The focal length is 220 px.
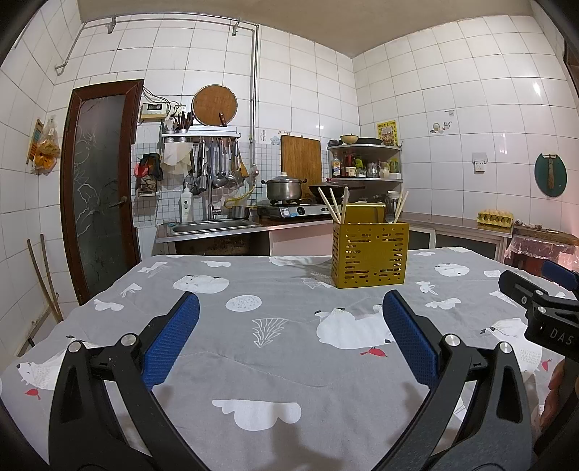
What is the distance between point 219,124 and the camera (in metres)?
1.52

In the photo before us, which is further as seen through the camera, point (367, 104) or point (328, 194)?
point (367, 104)

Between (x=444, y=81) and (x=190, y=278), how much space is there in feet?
7.84

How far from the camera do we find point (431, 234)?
50.26 inches

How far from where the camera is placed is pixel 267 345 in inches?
10.02

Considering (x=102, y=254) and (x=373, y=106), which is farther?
(x=373, y=106)

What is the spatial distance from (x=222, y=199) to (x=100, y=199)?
956mm

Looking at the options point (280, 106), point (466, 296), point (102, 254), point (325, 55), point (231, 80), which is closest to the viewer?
point (466, 296)

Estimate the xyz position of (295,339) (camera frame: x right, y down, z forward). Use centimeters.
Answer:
(0.8, 14.1, 26.7)

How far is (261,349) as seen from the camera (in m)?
0.24

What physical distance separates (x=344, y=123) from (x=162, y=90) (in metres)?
1.85

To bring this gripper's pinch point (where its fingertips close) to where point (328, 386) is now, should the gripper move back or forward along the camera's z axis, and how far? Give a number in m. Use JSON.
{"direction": "forward", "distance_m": 0.052}

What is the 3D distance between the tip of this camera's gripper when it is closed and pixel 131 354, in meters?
0.10

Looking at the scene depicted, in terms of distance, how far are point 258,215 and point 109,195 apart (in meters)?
1.16

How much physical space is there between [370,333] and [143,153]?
65.69 inches

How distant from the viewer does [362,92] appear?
2.21m

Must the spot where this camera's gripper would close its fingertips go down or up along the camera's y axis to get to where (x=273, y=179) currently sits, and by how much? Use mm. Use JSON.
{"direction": "up", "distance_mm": 382}

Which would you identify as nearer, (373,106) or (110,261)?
(110,261)

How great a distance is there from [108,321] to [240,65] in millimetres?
2046

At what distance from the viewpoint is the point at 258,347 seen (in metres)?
0.25

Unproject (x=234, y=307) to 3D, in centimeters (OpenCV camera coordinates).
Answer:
(-9.1, 12.7, 35.0)

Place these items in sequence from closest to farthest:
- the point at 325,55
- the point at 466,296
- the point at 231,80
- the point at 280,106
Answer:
the point at 466,296 < the point at 231,80 < the point at 280,106 < the point at 325,55

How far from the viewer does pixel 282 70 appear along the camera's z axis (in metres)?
1.74

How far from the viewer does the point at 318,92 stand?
1.99 meters

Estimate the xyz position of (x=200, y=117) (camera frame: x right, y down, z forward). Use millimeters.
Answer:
(-668, -852, 1434)

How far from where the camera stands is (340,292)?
40.5 cm

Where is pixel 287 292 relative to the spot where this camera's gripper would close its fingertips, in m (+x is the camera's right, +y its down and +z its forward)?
(-0.004, 0.081, 0.279)
